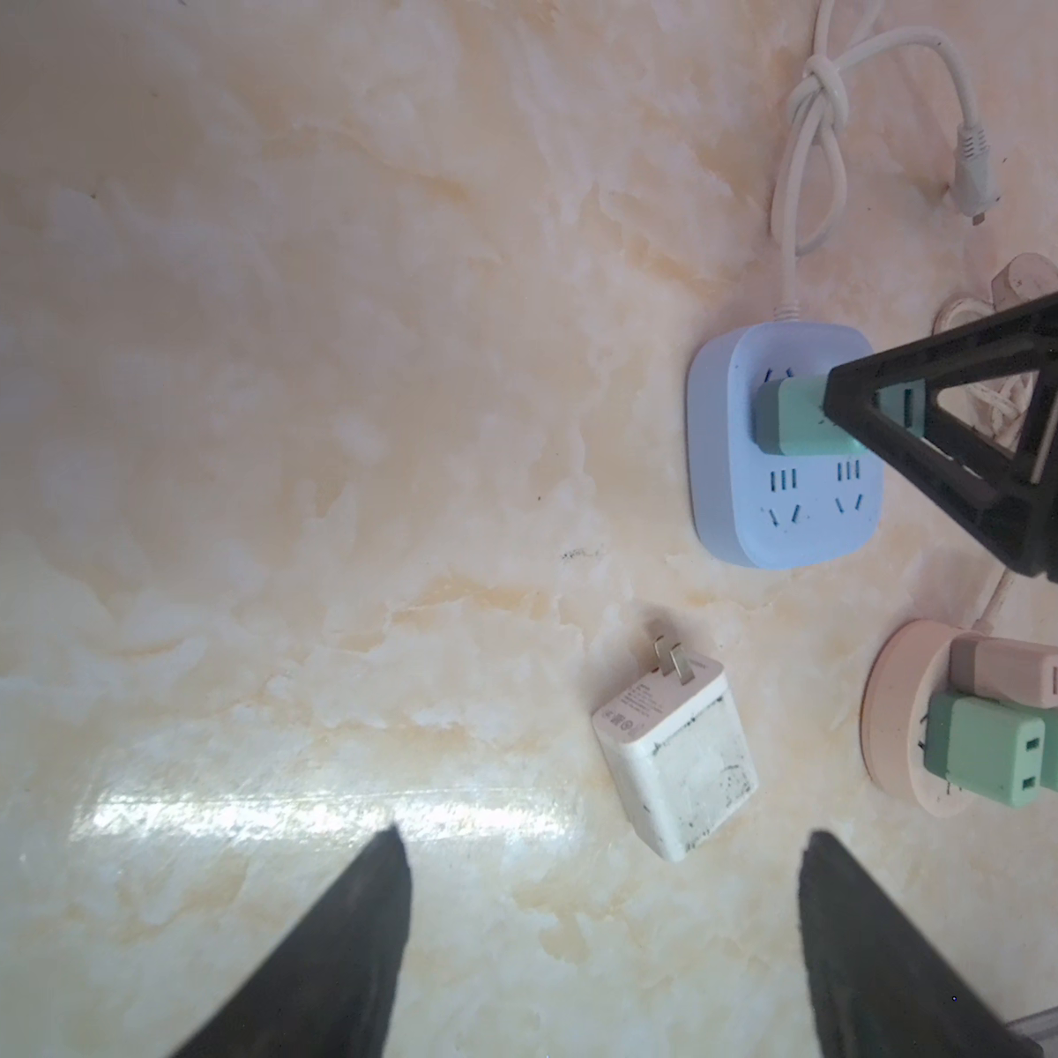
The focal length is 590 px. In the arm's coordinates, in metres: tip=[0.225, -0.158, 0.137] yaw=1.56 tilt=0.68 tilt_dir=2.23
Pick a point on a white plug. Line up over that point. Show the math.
White plug: at (671, 736)
Where the gripper would land: (402, 662)
Offset right in the image ≈ 0.091 m
Offset up in the image ≈ -0.033 m
Image right, in the arm's axes = (cos(yaw), sin(yaw)) = (cos(1.56), sin(1.56)) = (0.011, 1.000)
Image up, in the arm's axes = (-sin(yaw), cos(yaw)) = (-1.000, 0.011)
Move = offset right * image right + offset up * image up = 0.091 * (0.011, 1.000) + (-0.033) * (-1.000, 0.011) = (0.034, 0.091) m
Goal = tip + move = (0.225, -0.158) + (0.034, 0.091) = (0.259, -0.067) m
Distance to move = sqrt(0.034^2 + 0.091^2) = 0.097 m
Lined up already (within 0.02 m)? 0.097 >= 0.02, so no
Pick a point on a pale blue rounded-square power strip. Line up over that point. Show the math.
Pale blue rounded-square power strip: at (783, 512)
Where the gripper would land: (402, 662)
Offset right in the image ≈ 0.148 m
Offset up in the image ≈ 0.047 m
Image right, in the arm's axes = (cos(yaw), sin(yaw)) = (cos(1.56), sin(1.56)) = (0.011, 1.000)
Image up, in the arm's axes = (-sin(yaw), cos(yaw)) = (-1.000, 0.011)
Move = offset right * image right + offset up * image up = 0.148 * (0.011, 1.000) + 0.047 * (-1.000, 0.011) = (-0.045, 0.149) m
Goal = tip + move = (0.225, -0.158) + (-0.045, 0.149) = (0.180, -0.009) m
Distance to move = sqrt((-0.045)^2 + 0.149^2) = 0.156 m
Lined up already (within 0.02 m)? 0.156 >= 0.02, so no
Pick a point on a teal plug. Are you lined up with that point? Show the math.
Teal plug: at (983, 751)
Where the gripper would land: (402, 662)
Offset right in the image ≈ 0.262 m
Offset up in the image ≈ -0.066 m
Image right, in the arm's axes = (cos(yaw), sin(yaw)) = (cos(1.56), sin(1.56)) = (0.011, 1.000)
Image up, in the arm's axes = (-sin(yaw), cos(yaw)) = (-1.000, 0.011)
Move = offset right * image right + offset up * image up = 0.262 * (0.011, 1.000) + (-0.066) * (-1.000, 0.011) = (0.069, 0.261) m
Goal = tip + move = (0.225, -0.158) + (0.069, 0.261) = (0.294, 0.103) m
Distance to move = sqrt(0.069^2 + 0.261^2) = 0.270 m
Lined up (within 0.02 m)? 0.270 >= 0.02, so no
